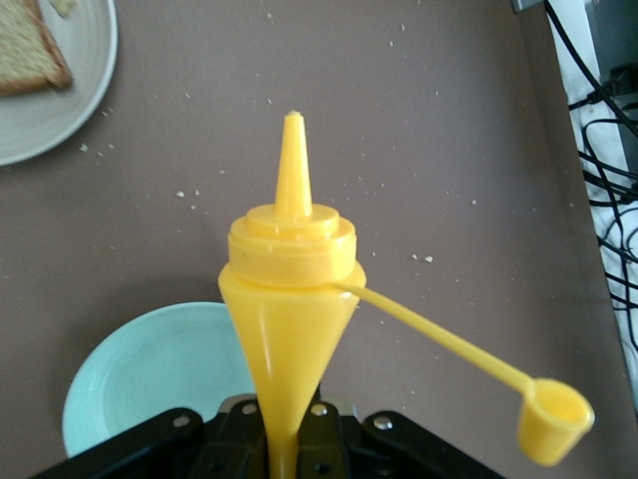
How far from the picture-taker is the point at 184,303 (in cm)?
30.9

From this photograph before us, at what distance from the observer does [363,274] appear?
0.380 feet

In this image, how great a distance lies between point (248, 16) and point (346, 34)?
85 millimetres

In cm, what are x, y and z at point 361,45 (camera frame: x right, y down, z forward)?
(3.6, -17.5, 34.3)

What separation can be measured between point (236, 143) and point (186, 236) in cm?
8.9

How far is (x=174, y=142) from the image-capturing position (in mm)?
311

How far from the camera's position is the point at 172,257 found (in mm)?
325

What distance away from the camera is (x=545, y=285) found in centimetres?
46.3

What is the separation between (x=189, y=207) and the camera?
32.3 centimetres

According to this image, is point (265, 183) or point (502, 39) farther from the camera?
point (502, 39)

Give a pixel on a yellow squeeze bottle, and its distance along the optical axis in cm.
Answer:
[292, 269], 10.4 cm

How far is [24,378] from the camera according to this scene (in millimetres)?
305

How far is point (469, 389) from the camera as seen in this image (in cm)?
45.4

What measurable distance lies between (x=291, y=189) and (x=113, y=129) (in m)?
0.251

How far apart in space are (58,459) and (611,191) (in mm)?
639

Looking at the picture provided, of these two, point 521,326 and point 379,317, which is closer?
point 379,317

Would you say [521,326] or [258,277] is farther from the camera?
[521,326]

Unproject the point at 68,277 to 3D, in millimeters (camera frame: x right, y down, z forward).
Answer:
(-201, 29, 303)
